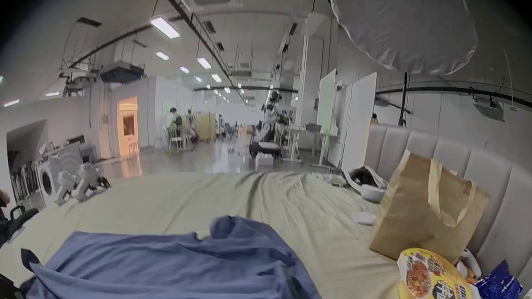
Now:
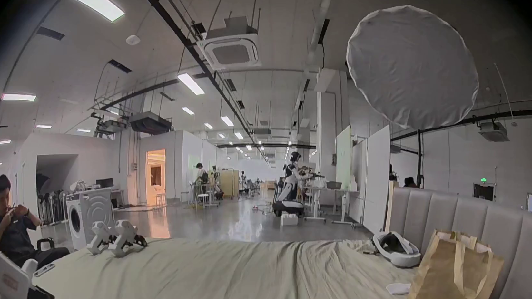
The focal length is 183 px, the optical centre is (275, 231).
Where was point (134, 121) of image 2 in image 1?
[105, 73]
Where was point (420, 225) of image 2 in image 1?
[395, 162]
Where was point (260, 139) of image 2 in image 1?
[239, 82]
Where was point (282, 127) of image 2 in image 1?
[264, 70]
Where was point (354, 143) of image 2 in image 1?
[338, 88]
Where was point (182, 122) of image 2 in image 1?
[156, 68]
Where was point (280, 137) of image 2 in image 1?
[262, 80]
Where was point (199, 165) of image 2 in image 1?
[173, 109]
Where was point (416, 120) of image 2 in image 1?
[402, 62]
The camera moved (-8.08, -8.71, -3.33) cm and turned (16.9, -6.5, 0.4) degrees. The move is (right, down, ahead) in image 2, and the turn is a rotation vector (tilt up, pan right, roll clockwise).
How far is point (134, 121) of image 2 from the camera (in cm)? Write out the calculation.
Match in image 1: (105, 73)
Lens distortion: too large to triangulate
Depth by eye ≈ 449.1 cm
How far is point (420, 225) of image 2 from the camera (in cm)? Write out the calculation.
Match in image 1: (395, 162)
Lens distortion: too large to triangulate
Depth by eye ≈ 71.6 cm
